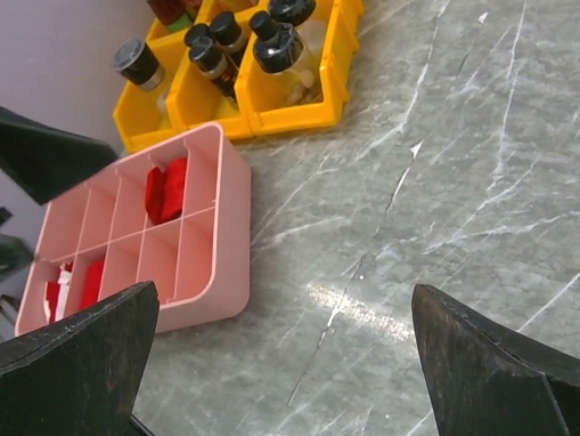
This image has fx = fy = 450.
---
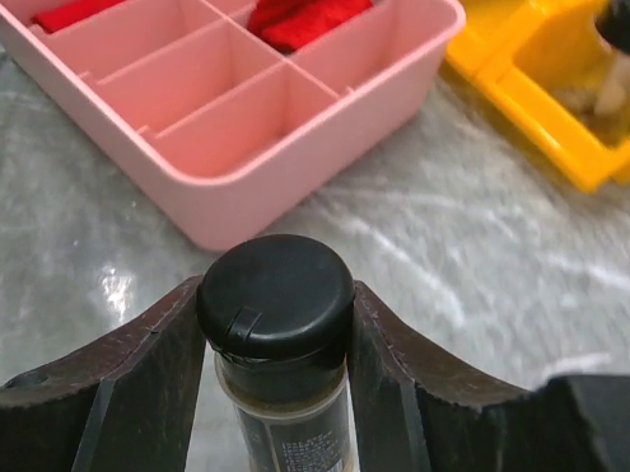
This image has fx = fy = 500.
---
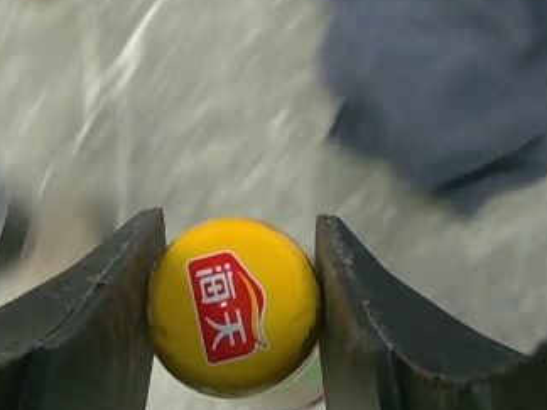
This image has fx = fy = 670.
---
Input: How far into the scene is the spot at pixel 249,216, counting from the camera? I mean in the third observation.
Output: ~39 centimetres.
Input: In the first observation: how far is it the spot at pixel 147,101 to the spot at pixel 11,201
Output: ~27 centimetres.
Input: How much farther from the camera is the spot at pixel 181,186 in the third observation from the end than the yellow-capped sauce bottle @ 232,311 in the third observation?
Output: 44 centimetres.
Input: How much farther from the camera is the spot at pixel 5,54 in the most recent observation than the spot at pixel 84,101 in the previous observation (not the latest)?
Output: 14 centimetres.
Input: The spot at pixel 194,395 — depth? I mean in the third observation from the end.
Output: ~49 centimetres.
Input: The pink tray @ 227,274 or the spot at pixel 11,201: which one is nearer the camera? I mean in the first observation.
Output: The pink tray @ 227,274.
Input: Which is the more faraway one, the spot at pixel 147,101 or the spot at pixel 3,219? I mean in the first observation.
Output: The spot at pixel 147,101.
